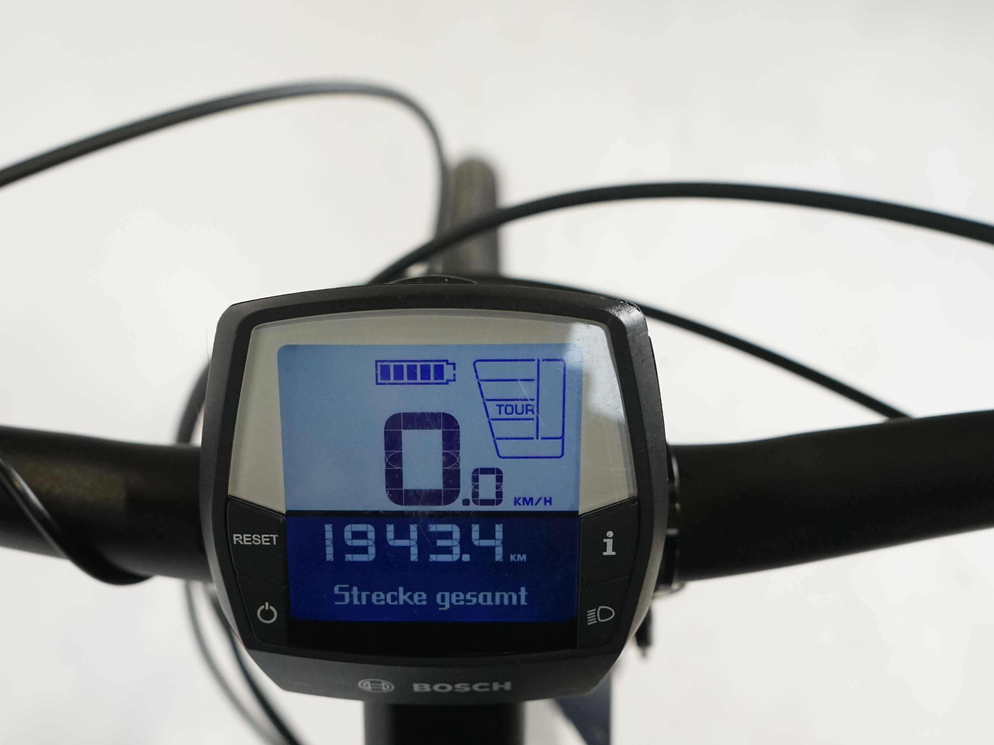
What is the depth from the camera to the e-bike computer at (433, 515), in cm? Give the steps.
Opposite edges: (201, 489), (665, 489)
Real size across the view ~ 9.8 cm
Size in the image = 665 - 201 = 464 px
Focal length ~ 1190 px
Distance = focal length * real size / size in the image = 1190 * 9.8 / 464 = 25.1 cm
